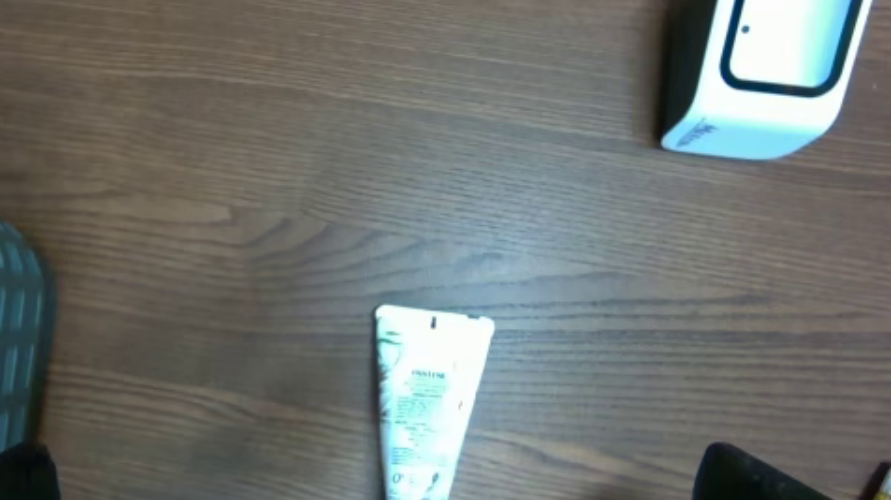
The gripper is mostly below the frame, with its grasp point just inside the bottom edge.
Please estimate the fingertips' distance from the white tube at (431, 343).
30.1 cm.
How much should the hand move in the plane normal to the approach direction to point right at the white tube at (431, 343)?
Right by 4.2 cm, down by 14.7 cm.
